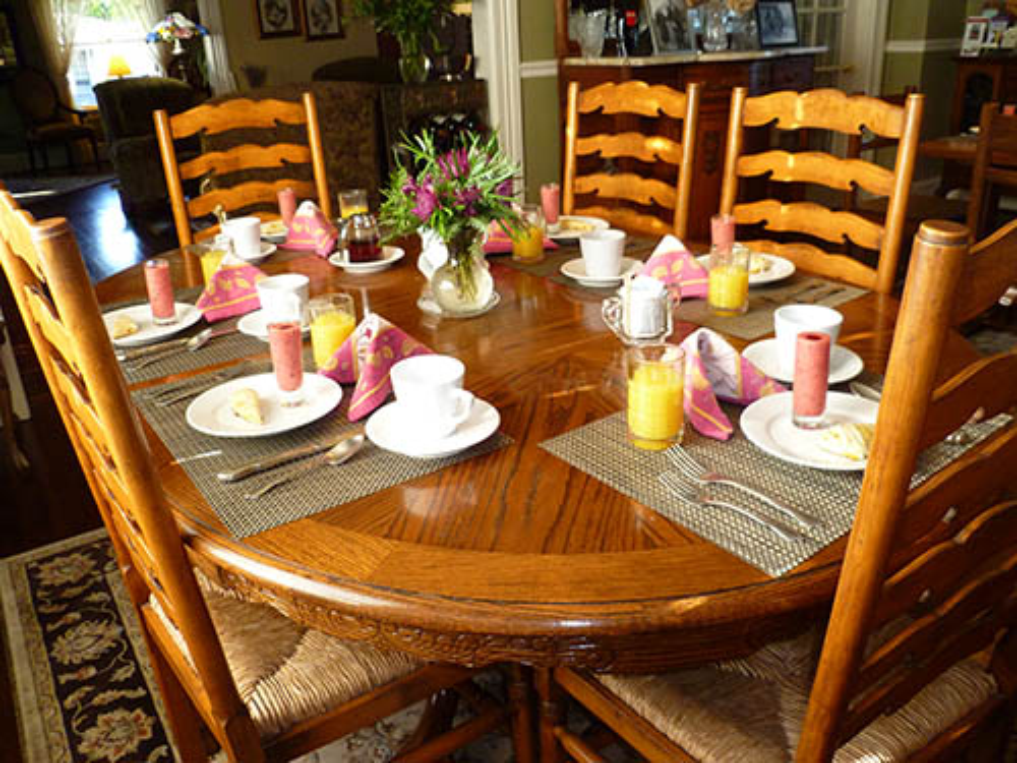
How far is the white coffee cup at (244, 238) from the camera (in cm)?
185.1
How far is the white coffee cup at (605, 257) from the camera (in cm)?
159.1
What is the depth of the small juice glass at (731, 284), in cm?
134.5
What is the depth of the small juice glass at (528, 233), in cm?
175.9
